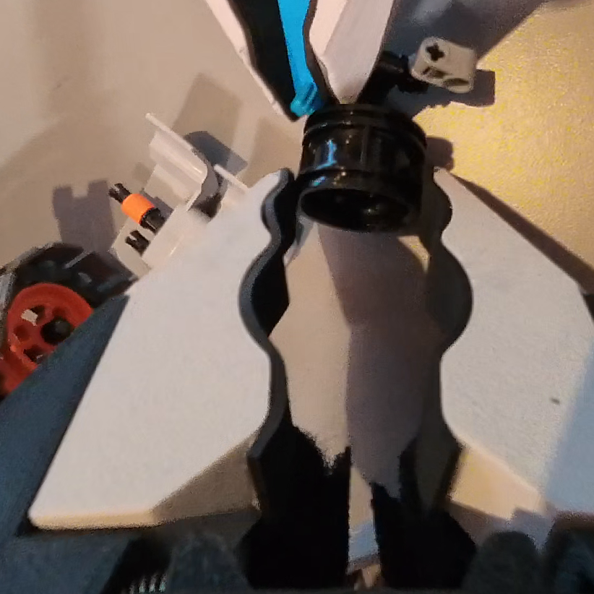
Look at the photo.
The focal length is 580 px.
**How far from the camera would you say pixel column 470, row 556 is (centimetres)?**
15.1

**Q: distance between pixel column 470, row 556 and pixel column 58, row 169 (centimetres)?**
17.8

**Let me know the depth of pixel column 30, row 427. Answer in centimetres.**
7.9

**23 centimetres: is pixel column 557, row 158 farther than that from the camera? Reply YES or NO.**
NO

